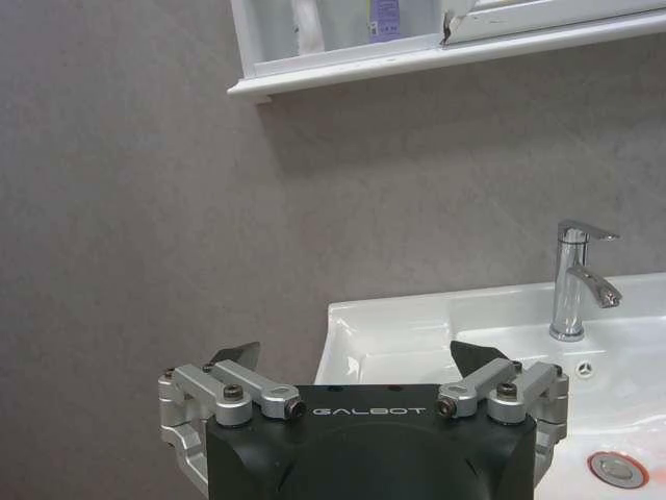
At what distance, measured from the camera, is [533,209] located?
68.0 cm

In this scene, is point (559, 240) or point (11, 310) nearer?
point (559, 240)

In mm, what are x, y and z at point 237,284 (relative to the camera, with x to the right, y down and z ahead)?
(-182, 54, 776)

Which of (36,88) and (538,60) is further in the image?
(36,88)

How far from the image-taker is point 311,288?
76.2 centimetres

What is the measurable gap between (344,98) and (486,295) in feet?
1.336

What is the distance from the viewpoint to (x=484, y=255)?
711 mm

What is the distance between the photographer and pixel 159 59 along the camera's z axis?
2.214 ft

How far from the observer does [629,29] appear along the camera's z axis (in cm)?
49.9

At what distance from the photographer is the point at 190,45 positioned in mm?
664

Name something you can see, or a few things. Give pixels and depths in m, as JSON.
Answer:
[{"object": "faucet", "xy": [569, 281], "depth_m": 0.622}]

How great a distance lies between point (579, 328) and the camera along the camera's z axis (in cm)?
65.1

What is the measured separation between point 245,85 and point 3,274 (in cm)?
66.6

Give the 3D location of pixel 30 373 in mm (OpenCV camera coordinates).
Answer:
(-663, 256, 887)

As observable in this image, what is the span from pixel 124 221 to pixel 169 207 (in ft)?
0.312

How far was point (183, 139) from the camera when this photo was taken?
709 mm

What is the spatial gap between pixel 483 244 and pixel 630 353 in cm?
26.9

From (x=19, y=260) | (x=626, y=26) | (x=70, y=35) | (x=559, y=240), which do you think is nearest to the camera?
(x=626, y=26)
